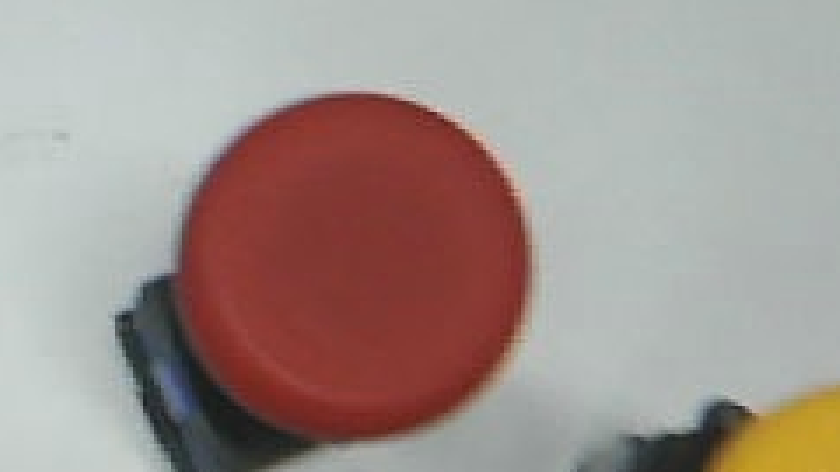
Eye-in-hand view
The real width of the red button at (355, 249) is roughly 0.036 m.
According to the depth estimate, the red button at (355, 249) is 0.177 m from the camera.
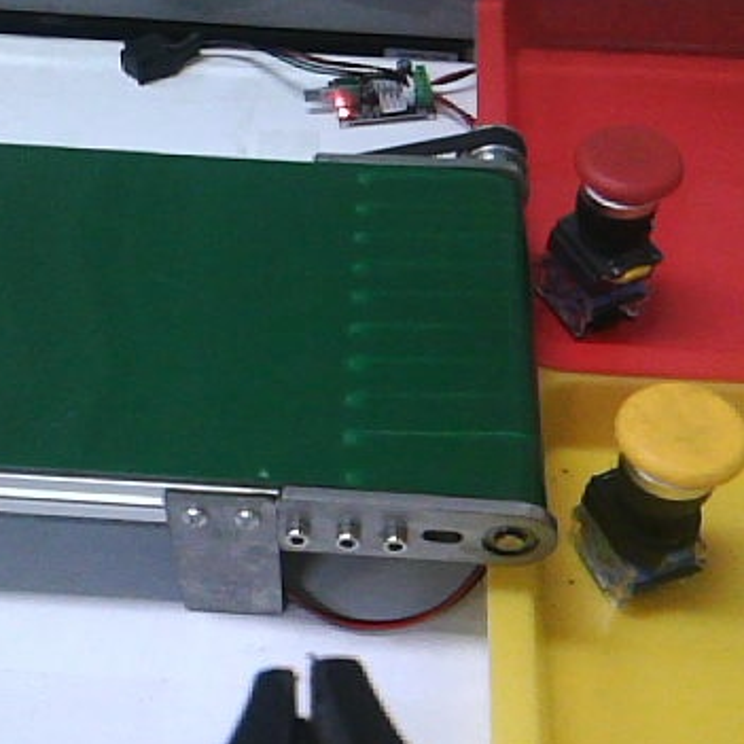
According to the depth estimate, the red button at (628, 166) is 0.372 m from the camera.
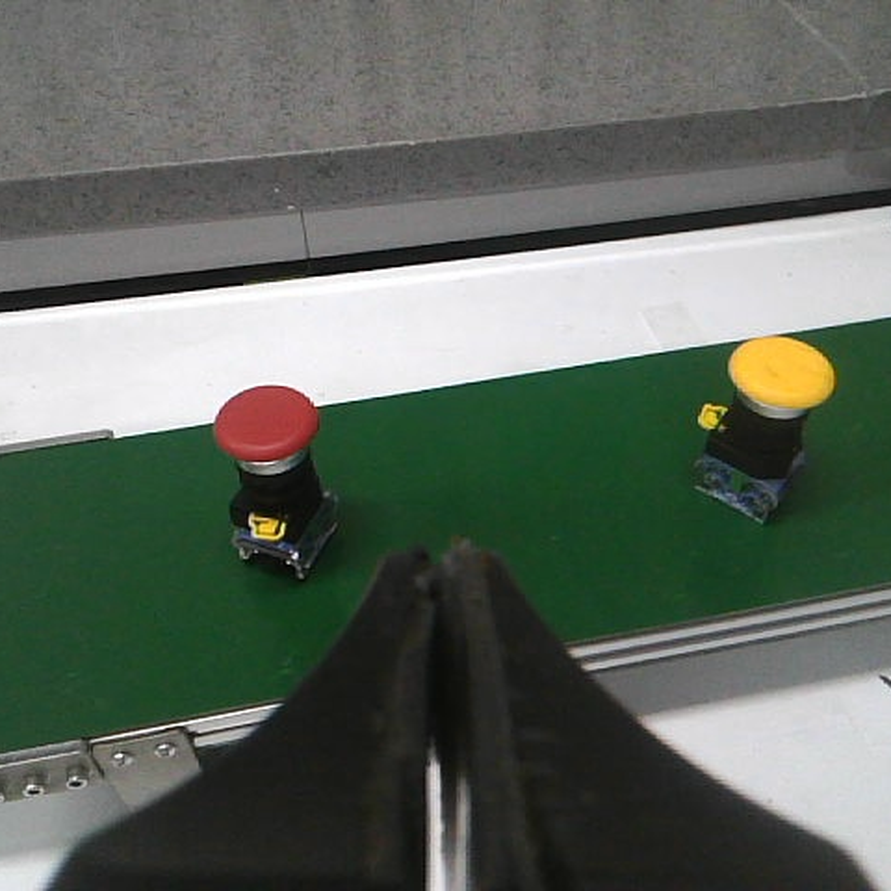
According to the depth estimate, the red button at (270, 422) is 0.328 m from the camera.
